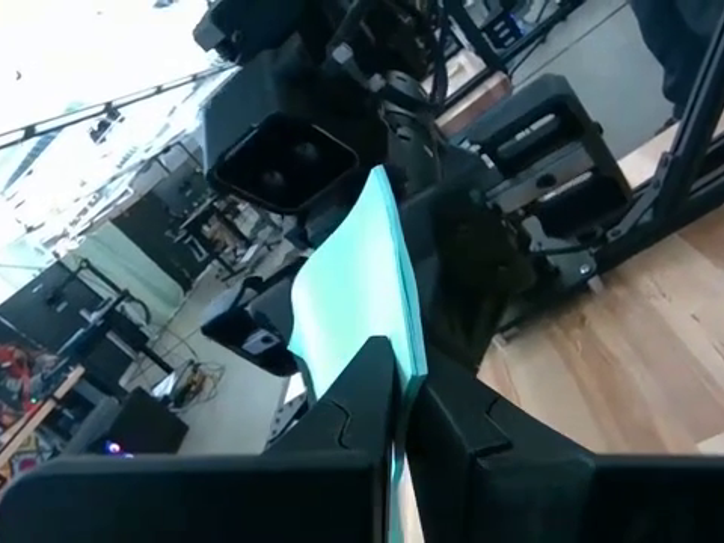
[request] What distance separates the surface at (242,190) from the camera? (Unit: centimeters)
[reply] Approximately 18.2 centimeters.
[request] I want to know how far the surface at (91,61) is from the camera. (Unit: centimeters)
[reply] Around 416.7 centimeters.
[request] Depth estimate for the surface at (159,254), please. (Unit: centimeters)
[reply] It's 492.1 centimeters away.
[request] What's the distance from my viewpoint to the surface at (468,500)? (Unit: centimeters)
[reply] Approximately 6.2 centimeters.
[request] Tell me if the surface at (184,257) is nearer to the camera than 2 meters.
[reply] no
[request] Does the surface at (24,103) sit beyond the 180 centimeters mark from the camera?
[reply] yes
